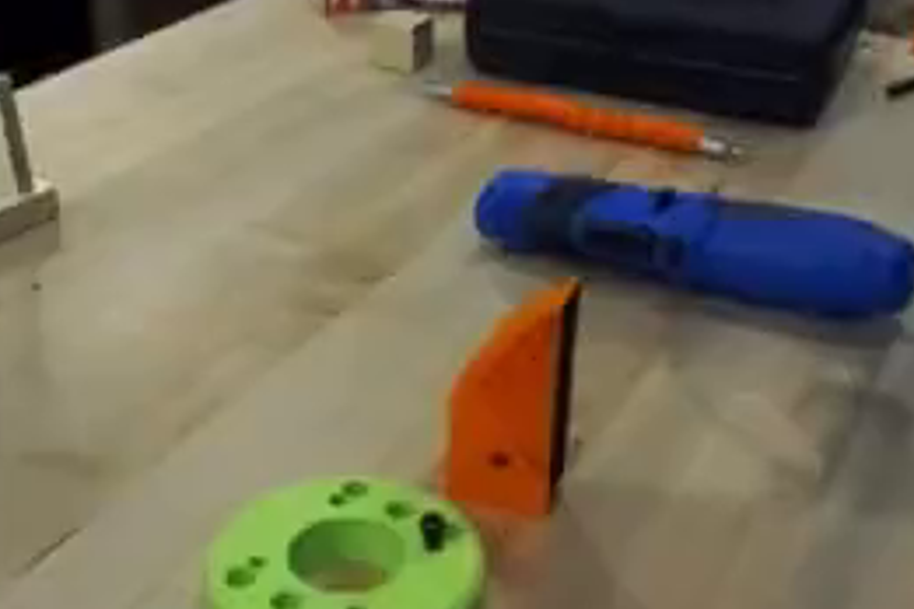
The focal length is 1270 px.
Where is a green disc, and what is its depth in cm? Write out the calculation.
Pixel: (351, 558)
Endpoints: (208, 584), (481, 584)
Size in pixels = 481 - 208 = 273 px
Real size ≈ 8.6 cm
Distance = focal length × real size / size in pixels = 1270 × 8.6 / 273 = 40.0 cm
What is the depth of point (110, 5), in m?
2.593
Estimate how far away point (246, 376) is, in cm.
53.6
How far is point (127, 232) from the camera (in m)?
0.644
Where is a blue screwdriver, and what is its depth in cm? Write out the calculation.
Pixel: (772, 253)
Endpoints: (714, 293), (728, 199)
Size in pixels = √((728 - 714)² + (293 - 199)²) = 95 px
Real size ≈ 4.3 cm
Distance = focal length × real size / size in pixels = 1270 × 4.3 / 95 = 57.5 cm
